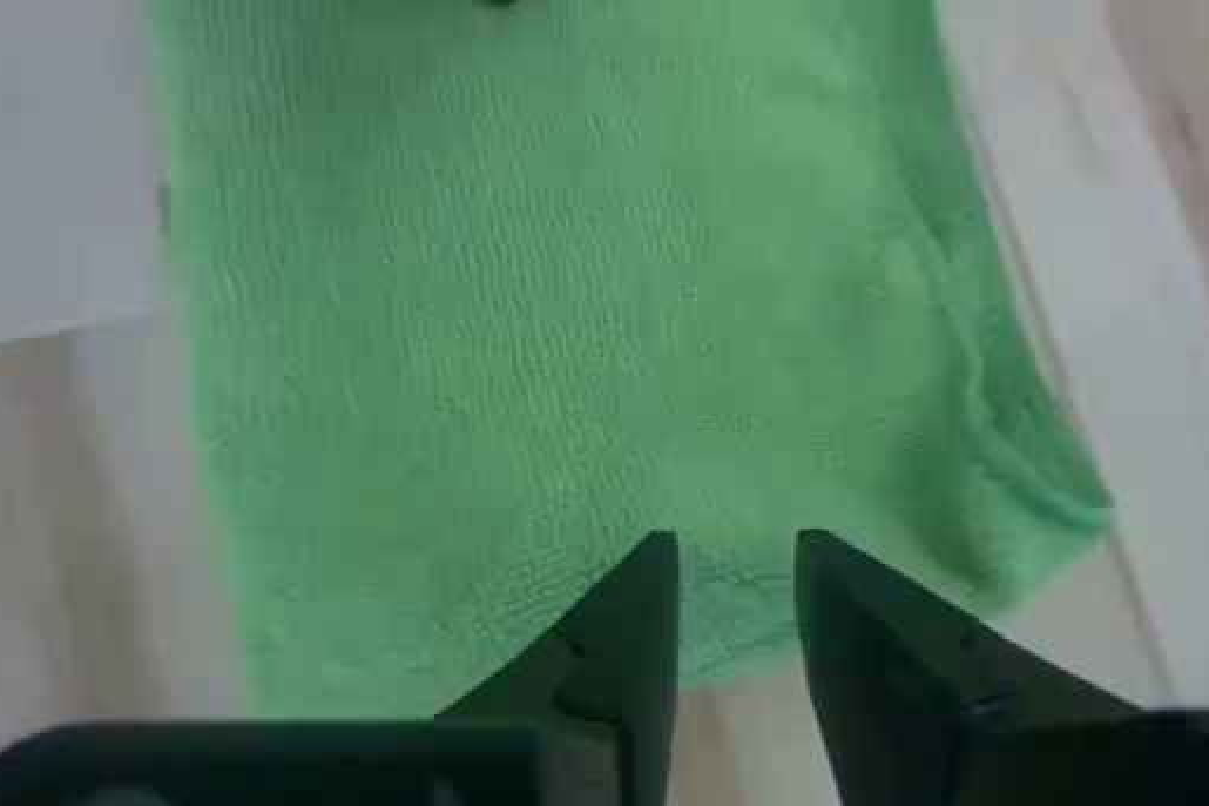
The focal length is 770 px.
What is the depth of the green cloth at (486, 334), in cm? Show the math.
Physical size ≈ 17.2 cm
Edge pixels: (190, 368), (1004, 276)
Size in pixels = √((1004 - 190)² + (368 - 276)²) = 819 px
Distance from the camera = focal length × physical size / size in pixels = 770 × 17.2 / 819 = 16.2 cm
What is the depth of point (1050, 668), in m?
0.066
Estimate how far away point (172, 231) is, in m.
0.151
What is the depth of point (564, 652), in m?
0.068
